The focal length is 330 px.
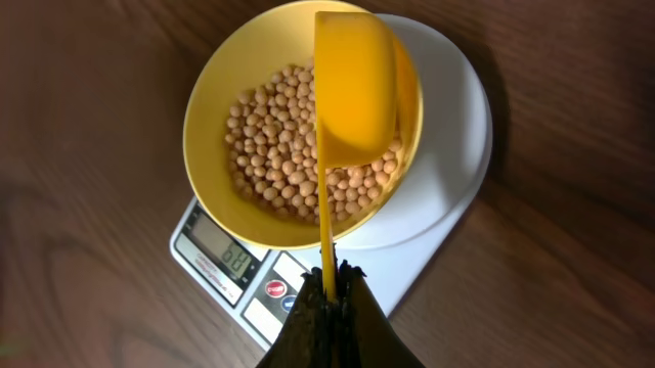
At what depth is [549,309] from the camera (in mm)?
180

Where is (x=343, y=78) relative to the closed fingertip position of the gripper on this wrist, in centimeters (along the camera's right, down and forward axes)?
(0.7, -7.1, 2.1)

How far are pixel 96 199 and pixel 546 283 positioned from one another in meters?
0.348

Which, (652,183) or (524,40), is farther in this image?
(524,40)

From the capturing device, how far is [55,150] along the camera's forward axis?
0.321 meters

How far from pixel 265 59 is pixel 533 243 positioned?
18.3cm

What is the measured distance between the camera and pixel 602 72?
0.190 m

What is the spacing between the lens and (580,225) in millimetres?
182

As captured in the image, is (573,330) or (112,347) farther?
(112,347)

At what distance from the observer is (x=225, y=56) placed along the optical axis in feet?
0.568

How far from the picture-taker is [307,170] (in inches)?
7.27

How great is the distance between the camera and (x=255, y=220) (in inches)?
6.68

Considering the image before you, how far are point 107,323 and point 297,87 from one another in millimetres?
248

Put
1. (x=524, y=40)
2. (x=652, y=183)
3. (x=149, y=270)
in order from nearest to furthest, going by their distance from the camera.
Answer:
(x=652, y=183)
(x=524, y=40)
(x=149, y=270)

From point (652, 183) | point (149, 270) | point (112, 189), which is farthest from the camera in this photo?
point (112, 189)

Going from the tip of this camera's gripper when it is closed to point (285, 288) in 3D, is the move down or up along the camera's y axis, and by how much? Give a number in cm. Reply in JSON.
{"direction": "down", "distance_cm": 3.2}

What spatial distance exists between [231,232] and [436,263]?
12.3cm

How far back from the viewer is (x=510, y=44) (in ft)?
0.680

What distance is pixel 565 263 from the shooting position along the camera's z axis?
0.594 ft

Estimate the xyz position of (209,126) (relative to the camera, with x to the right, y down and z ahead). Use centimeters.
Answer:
(-6.3, -3.0, 18.0)

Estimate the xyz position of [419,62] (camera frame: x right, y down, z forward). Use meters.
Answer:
(0.052, -0.066, 0.182)

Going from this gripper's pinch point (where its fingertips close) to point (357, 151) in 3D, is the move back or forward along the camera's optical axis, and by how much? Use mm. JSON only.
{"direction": "forward", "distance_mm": 26}

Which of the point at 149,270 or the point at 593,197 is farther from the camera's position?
the point at 149,270

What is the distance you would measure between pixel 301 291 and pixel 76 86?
360 mm

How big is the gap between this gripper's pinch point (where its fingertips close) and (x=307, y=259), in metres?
0.111

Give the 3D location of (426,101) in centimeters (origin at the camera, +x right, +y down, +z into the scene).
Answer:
(5.5, -4.3, 17.8)

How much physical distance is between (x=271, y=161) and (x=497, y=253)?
141mm
